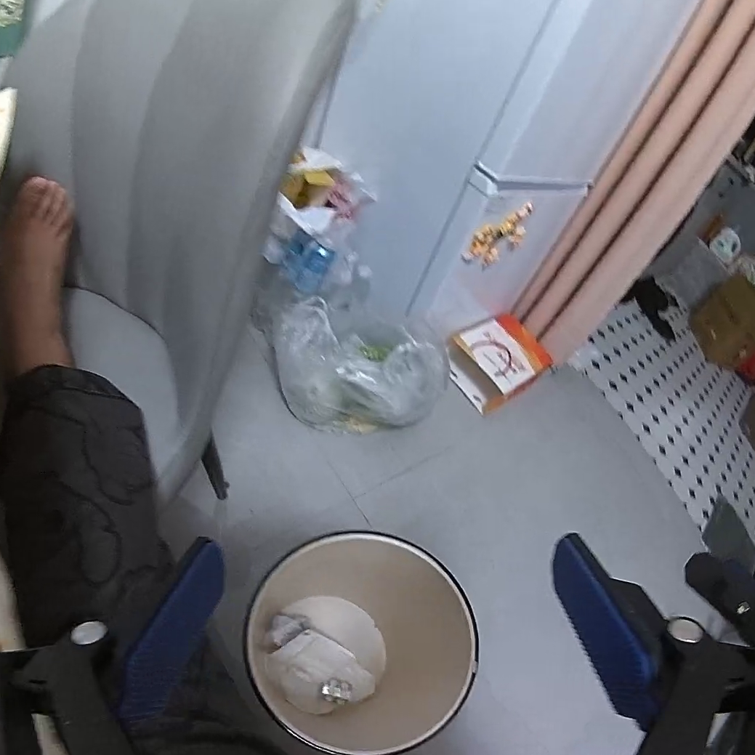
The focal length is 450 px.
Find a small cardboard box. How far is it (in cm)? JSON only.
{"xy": [496, 358], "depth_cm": 115.2}
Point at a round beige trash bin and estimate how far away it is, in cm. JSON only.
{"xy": [420, 607], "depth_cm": 51.9}
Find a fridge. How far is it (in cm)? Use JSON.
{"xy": [488, 83], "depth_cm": 60.3}
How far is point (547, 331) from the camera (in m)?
1.24
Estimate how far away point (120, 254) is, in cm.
45.6
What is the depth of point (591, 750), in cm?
75.0
